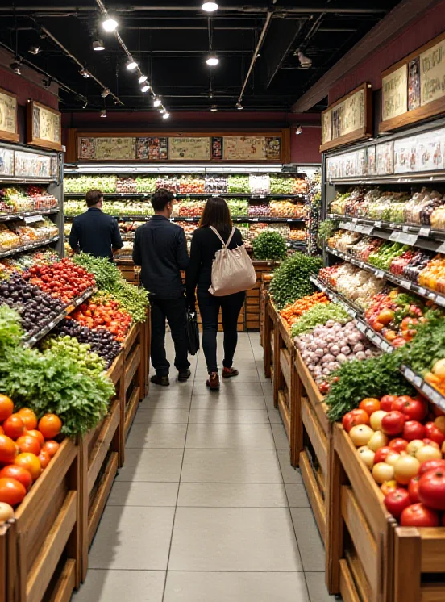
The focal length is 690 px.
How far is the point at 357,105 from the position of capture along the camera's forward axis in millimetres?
6746

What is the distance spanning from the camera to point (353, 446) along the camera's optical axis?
10.3 feet

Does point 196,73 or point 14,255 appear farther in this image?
point 196,73

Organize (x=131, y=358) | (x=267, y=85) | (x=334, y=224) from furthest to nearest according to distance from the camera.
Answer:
(x=267, y=85)
(x=334, y=224)
(x=131, y=358)

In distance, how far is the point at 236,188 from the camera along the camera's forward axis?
42.2 feet

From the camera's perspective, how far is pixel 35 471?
294 centimetres

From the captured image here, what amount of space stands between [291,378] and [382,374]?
72.2 inches

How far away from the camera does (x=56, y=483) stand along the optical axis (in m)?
3.08

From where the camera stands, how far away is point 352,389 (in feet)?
11.6

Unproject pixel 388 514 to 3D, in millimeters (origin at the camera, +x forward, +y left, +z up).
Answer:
(2486, -594, -761)

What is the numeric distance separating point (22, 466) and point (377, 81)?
501 centimetres

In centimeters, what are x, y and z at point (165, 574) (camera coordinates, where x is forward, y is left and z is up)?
(372, 30, -146)

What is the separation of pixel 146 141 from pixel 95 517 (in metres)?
10.5

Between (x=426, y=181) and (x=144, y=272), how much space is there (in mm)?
3696

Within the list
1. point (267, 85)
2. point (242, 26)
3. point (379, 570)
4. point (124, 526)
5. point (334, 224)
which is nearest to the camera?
point (379, 570)

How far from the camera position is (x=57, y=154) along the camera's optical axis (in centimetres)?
1007

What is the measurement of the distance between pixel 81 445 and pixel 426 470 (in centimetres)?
176

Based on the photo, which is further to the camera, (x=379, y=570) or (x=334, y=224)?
(x=334, y=224)

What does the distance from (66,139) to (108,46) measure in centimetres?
345

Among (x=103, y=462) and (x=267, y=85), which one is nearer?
(x=103, y=462)

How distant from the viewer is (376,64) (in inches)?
256

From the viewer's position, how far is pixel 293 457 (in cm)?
532

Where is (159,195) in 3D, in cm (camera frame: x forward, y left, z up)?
(725, 66, 110)
